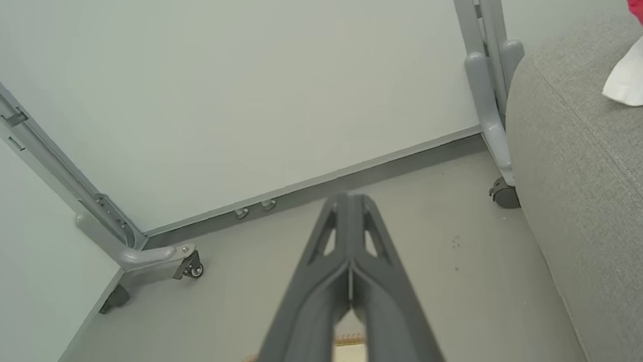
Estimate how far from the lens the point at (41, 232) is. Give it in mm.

About 843 mm

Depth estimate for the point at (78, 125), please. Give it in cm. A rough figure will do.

About 92 cm

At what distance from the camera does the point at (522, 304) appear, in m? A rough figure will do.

About 0.57 m

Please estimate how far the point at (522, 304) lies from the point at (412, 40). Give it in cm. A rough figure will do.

About 49 cm

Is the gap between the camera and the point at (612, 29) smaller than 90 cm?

Yes

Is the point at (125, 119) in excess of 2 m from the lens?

No

